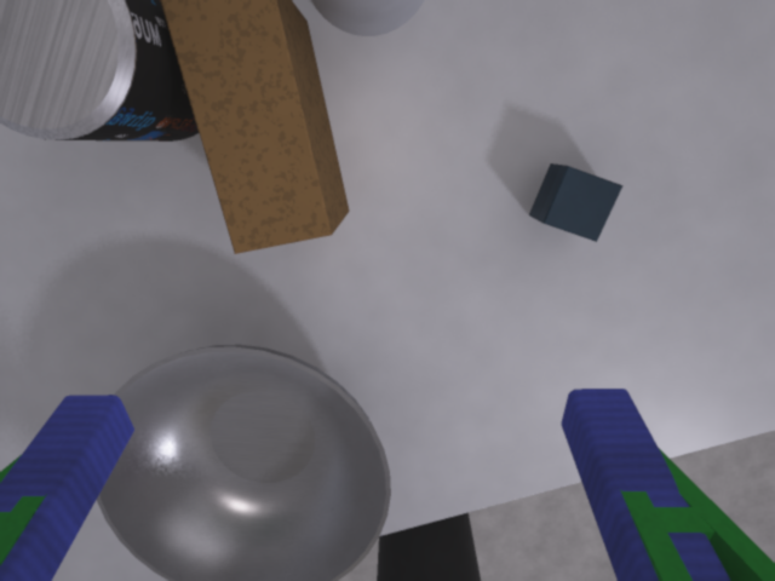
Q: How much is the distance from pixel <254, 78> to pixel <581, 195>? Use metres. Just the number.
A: 0.176
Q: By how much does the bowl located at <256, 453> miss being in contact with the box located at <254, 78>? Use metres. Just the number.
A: 0.060
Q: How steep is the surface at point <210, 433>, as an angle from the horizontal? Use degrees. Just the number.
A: 5
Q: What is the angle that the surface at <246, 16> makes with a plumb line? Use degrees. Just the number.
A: 90
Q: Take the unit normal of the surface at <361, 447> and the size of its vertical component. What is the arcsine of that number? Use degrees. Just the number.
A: 42
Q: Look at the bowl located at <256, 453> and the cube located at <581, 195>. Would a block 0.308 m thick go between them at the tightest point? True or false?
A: false
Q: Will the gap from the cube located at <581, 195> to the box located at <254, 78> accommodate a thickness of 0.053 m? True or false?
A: true
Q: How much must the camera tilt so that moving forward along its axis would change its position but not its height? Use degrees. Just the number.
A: 73
